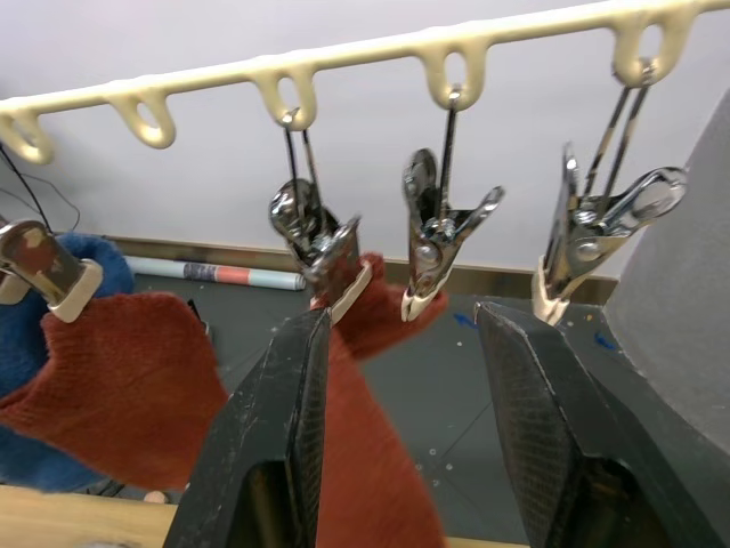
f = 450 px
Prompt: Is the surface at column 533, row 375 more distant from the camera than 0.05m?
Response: Yes

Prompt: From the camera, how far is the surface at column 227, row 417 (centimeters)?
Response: 6.8cm

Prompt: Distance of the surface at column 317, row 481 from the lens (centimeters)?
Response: 7.3cm

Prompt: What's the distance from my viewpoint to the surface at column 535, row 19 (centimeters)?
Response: 13.0cm

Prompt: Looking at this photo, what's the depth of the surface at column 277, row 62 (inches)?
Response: 6.0in

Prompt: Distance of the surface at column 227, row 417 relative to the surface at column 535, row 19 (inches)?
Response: 5.4in

